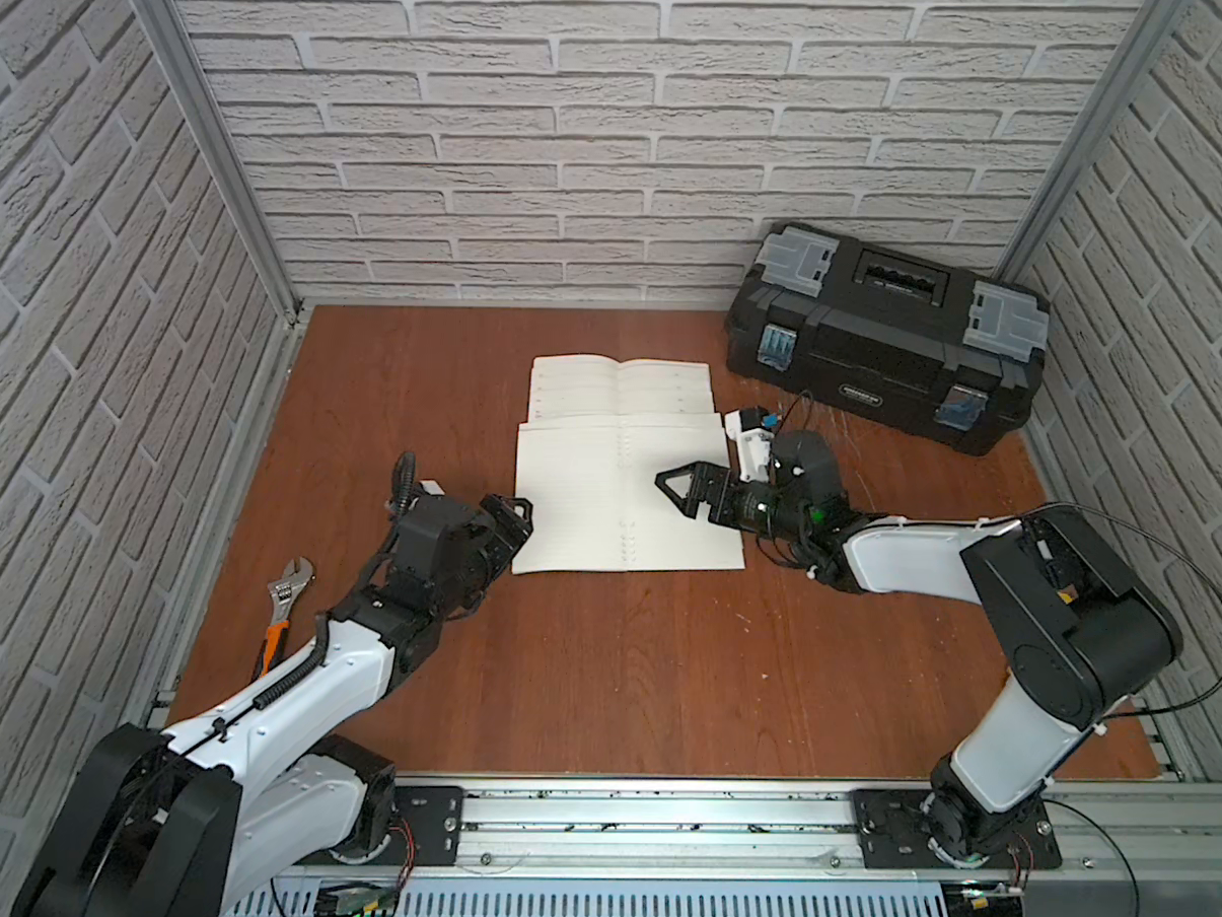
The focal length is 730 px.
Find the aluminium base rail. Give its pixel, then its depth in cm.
(820, 818), 77.1 cm
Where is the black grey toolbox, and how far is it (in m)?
(935, 353), 0.957 m
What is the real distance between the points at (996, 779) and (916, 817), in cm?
17.3
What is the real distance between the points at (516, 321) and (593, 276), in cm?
15.0
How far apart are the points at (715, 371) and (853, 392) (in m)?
0.212
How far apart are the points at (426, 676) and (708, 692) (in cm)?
32.8
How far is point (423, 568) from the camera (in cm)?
66.0
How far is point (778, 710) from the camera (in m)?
0.830
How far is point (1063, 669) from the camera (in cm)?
47.1
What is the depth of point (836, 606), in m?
0.912
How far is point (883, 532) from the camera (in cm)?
67.1
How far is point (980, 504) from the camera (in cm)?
100.1
